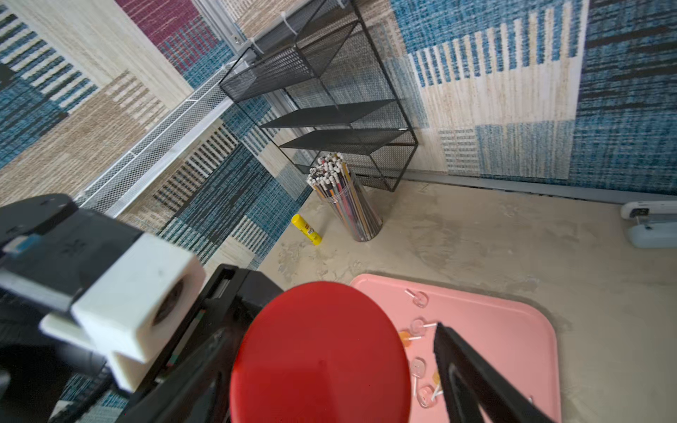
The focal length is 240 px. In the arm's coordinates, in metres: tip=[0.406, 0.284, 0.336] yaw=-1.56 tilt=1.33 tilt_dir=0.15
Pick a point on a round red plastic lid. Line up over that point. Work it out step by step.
Round red plastic lid: at (322, 355)
Going straight down, the gripper lands at: (336, 344)
Offset right in the image ≈ 0.000 m
Offset up in the image ≈ -0.007 m
Image right, in the arm's axes = (cos(yaw), sin(yaw)) = (cos(-1.56), sin(-1.56)) = (0.011, -1.000)
Image up, in the arm's axes = (-sin(yaw), cos(yaw)) = (1.000, 0.011)
Move = offset right × image right + offset up × image up = 0.000 × (0.011, -1.000) + (-0.007) × (1.000, 0.011) = (-0.007, 0.000) m
Target = tip + move = (0.406, 0.284) + (-0.007, 0.000) = (0.399, 0.284) m
Distance to move = √((-0.007)² + 0.000²) = 0.007 m
Lined up to begin with (within 0.02 m)? 0.007 < 0.02, so yes
